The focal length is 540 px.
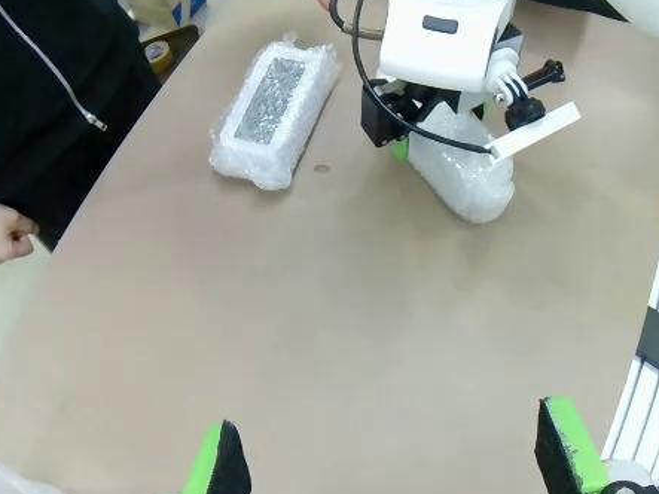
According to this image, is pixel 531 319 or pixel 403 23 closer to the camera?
pixel 403 23

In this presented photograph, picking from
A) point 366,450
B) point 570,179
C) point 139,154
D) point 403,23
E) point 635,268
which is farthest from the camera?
point 139,154

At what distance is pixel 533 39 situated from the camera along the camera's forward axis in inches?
23.26

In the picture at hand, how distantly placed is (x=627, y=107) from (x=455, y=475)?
44.5 cm

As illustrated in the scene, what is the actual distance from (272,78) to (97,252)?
0.263 meters

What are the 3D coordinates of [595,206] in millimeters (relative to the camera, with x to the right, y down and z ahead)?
(270, -44, 501)

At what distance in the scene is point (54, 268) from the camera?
546 mm

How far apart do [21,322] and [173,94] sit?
1.048 feet

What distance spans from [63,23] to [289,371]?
1.604 feet

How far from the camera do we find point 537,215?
50.5cm

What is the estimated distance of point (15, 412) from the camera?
1.598 ft

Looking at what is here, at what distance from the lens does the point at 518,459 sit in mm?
421

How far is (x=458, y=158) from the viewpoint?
0.450m

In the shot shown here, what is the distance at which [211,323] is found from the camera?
0.502m

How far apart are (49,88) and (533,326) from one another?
604mm

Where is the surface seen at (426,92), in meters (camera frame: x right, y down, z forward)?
(0.073, -0.119, 0.398)

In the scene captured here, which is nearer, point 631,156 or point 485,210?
point 485,210

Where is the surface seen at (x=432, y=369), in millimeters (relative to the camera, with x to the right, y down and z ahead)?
(90, 108, 460)

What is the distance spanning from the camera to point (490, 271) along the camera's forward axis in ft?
1.604

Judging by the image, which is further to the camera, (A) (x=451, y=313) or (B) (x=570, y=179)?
(B) (x=570, y=179)

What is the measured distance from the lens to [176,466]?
0.452 m

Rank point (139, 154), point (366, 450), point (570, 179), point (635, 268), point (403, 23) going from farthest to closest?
point (139, 154)
point (570, 179)
point (635, 268)
point (366, 450)
point (403, 23)

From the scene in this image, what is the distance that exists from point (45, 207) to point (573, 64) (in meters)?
0.736
